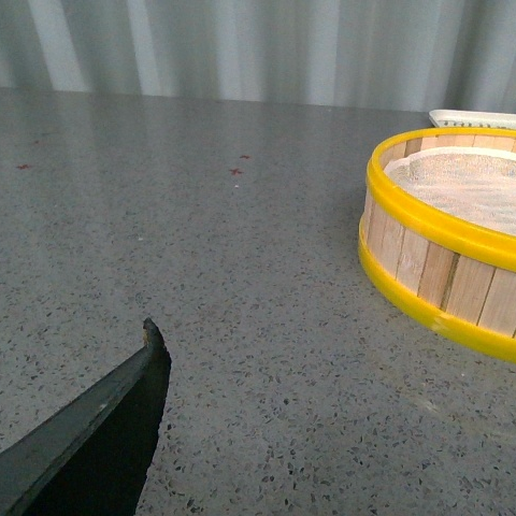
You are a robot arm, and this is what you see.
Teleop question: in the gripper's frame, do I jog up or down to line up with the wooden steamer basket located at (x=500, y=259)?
down
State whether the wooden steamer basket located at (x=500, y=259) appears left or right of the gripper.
right
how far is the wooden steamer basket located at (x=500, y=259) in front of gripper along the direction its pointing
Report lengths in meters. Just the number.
0.094
